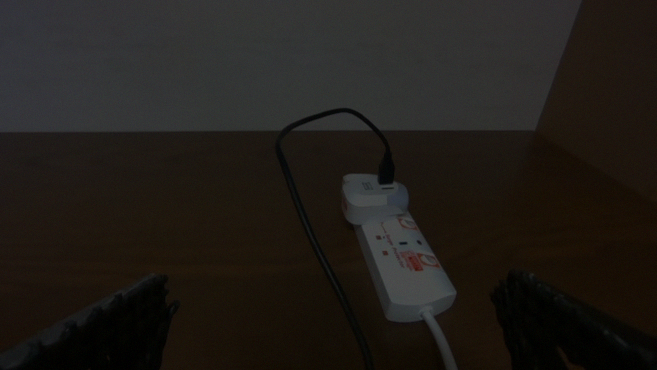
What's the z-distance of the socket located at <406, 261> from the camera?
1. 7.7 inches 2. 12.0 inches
2

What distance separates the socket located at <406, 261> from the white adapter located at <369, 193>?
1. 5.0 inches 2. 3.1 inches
2

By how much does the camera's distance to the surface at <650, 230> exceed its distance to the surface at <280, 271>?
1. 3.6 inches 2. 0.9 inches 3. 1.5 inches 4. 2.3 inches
1

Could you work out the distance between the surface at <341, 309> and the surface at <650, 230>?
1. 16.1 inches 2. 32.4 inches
1

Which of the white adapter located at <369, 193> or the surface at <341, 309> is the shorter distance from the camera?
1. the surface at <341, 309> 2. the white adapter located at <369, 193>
1

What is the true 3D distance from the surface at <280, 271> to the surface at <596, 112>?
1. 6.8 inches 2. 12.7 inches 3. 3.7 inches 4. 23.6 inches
4

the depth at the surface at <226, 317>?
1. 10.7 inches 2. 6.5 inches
1

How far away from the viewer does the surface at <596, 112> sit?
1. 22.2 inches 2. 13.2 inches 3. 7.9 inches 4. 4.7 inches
1

